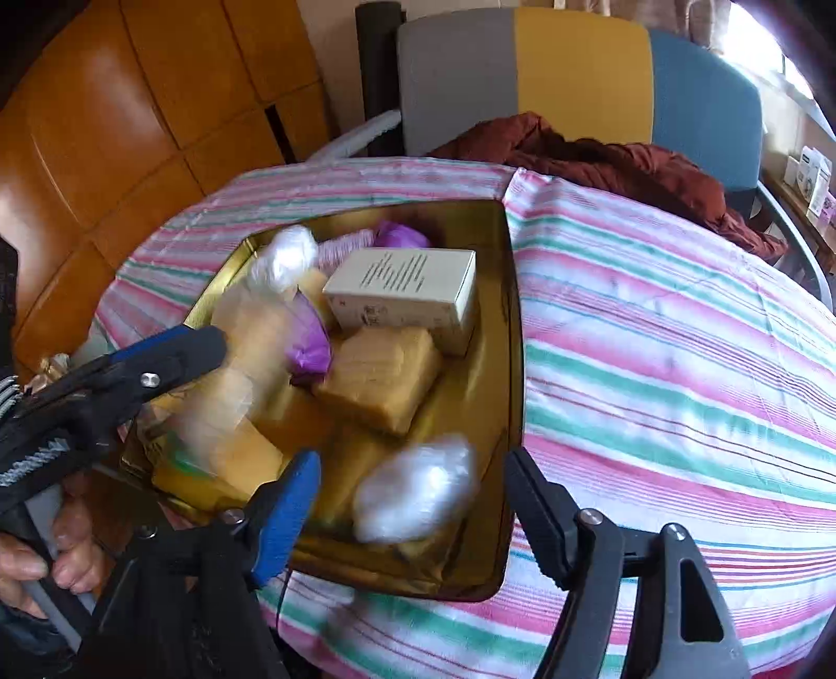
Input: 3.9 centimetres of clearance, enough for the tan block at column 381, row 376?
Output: No
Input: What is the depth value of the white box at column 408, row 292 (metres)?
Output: Approximately 0.191 metres
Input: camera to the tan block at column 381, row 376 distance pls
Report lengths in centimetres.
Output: Approximately 18.0 centimetres
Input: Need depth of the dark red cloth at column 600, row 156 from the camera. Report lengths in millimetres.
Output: Approximately 374 millimetres
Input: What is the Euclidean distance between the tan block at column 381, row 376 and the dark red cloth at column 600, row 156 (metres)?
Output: Approximately 0.515 metres
